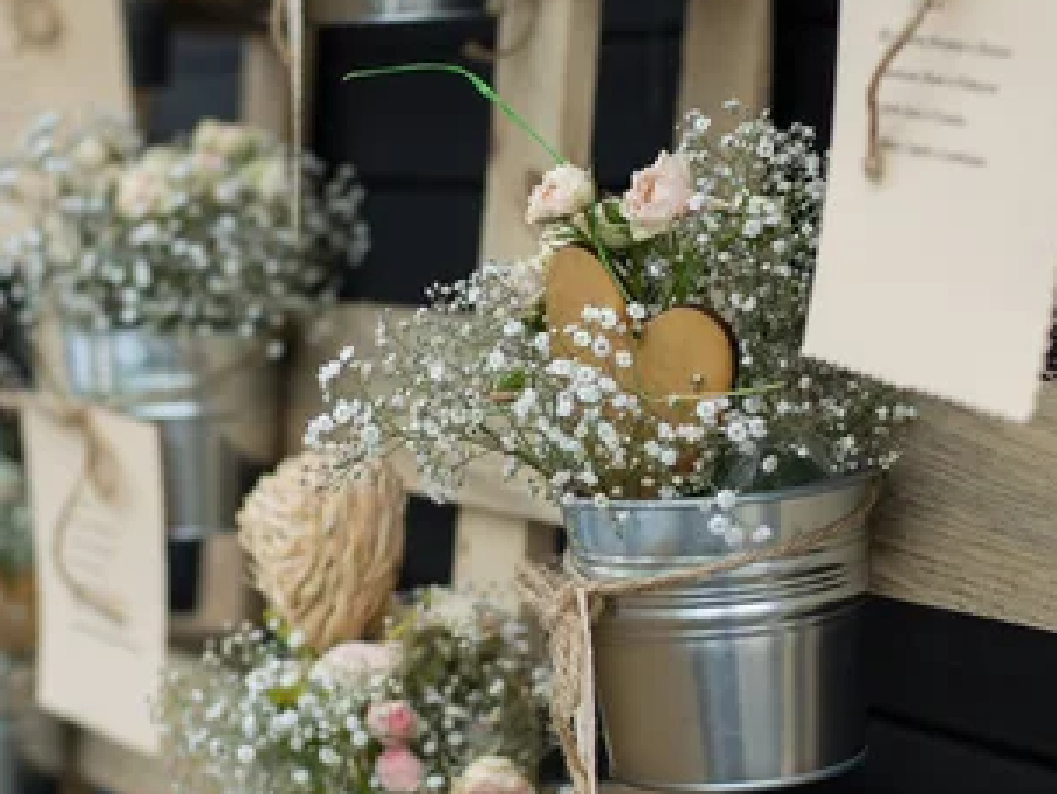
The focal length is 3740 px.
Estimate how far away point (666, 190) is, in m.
1.293
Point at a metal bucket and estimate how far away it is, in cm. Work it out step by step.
Position in the image: (729, 641)
Edge pixels: (729, 788), (740, 501)
Span in pixels = √((740 - 729)² + (788 - 501)²) = 287 px
Physical span ≈ 10.2 cm
Distance = focal length · physical span / span in pixels = 3740 · 10.2 / 287 = 132.9 cm
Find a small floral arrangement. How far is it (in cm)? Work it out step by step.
Position in the image: (603, 337)
Edge pixels: (309, 435), (806, 295)
Span in pixels = √((806 - 309)² + (435 - 295)²) = 516 px
Physical span ≈ 18.3 cm
Distance = focal length · physical span / span in pixels = 3740 · 18.3 / 516 = 132.6 cm
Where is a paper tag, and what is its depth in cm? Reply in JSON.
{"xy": [957, 120], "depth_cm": 117.6}
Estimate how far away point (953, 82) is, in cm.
117.8
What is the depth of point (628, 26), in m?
1.672
